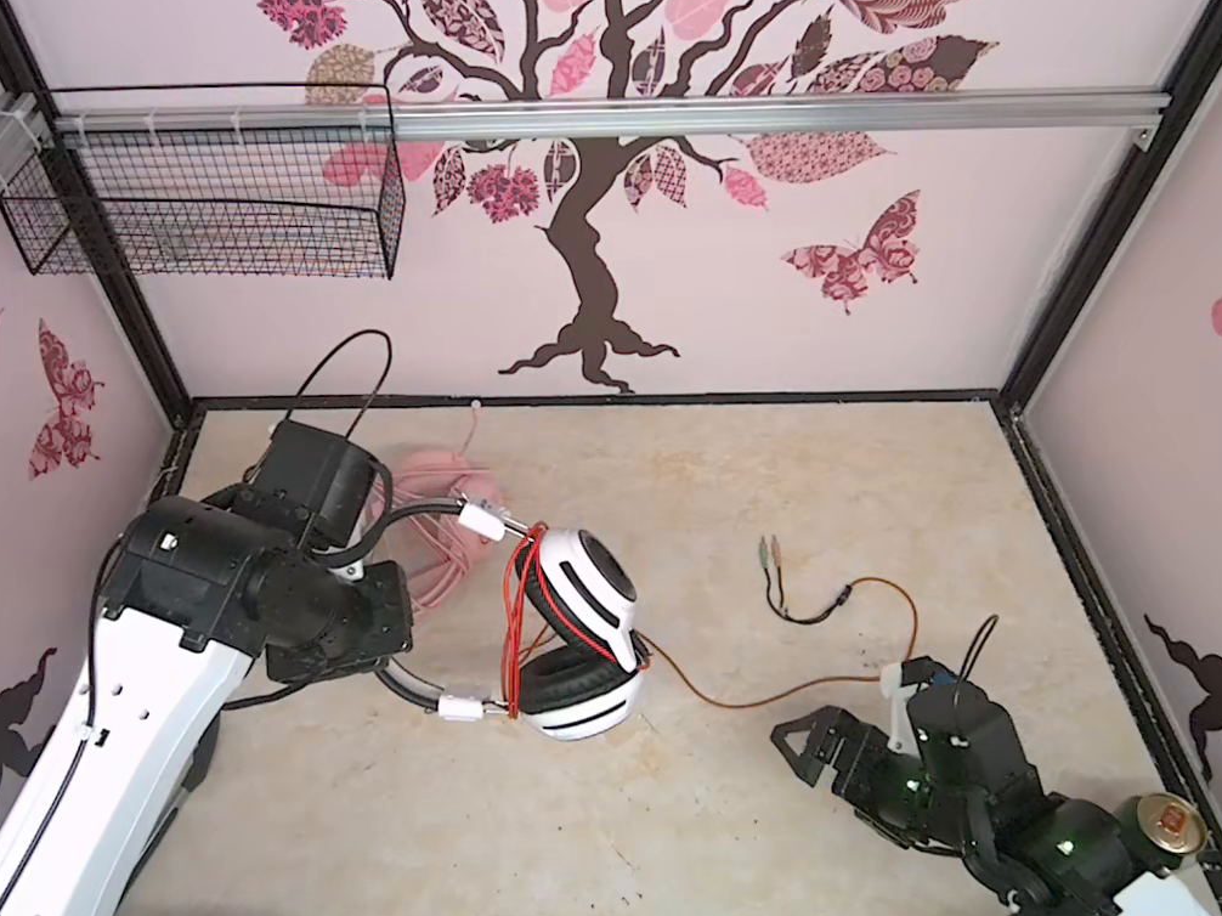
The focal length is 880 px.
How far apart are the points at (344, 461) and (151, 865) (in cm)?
55.6
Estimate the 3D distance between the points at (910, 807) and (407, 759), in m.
0.491
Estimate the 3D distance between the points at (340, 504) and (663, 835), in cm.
52.4
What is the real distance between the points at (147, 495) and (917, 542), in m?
1.005
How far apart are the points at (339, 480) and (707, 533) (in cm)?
64.2
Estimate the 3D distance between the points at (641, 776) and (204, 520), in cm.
59.3
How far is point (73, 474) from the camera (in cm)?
100.7
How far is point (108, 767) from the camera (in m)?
0.402
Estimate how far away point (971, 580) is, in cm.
104.9
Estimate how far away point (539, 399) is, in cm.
125.6
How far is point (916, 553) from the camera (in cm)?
108.2
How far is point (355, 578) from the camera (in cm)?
61.2
